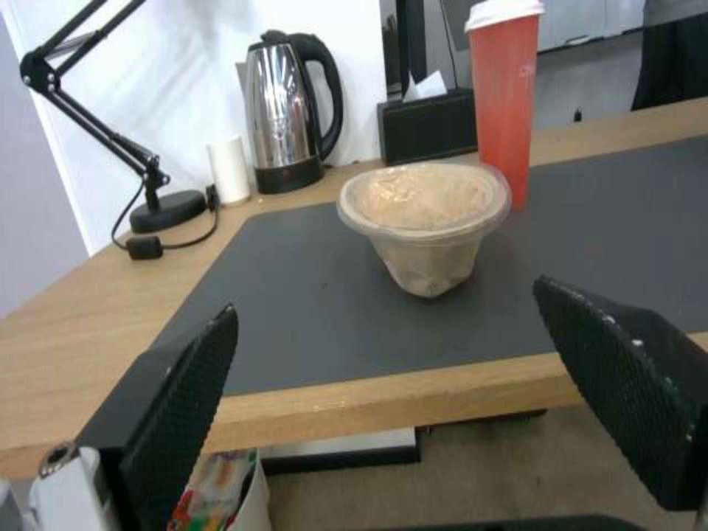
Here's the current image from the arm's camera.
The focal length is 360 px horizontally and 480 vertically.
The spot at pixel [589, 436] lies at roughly 1258 millimeters from the camera.
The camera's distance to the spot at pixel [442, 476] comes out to 1207 millimeters.
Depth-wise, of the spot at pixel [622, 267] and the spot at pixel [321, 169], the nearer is the spot at pixel [622, 267].
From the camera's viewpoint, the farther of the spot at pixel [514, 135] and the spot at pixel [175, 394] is the spot at pixel [514, 135].
